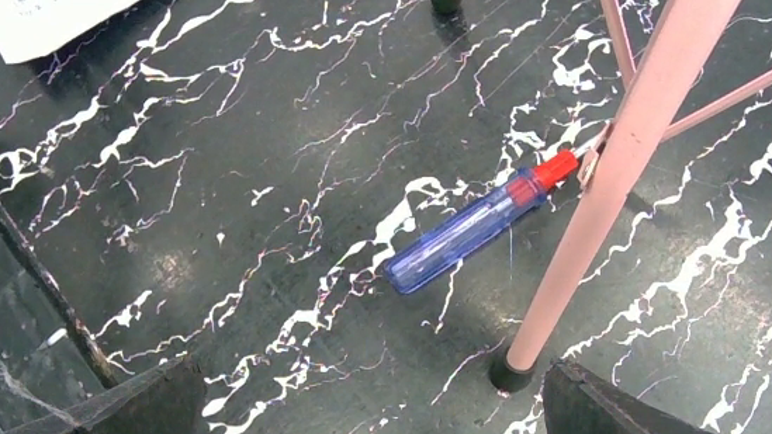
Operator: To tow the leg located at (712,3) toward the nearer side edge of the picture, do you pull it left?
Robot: no
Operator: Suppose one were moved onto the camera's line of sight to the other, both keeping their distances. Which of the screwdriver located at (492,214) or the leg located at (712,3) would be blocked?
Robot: the screwdriver
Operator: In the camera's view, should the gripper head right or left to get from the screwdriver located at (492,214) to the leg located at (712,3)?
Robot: right
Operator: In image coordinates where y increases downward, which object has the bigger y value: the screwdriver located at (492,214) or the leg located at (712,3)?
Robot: the screwdriver
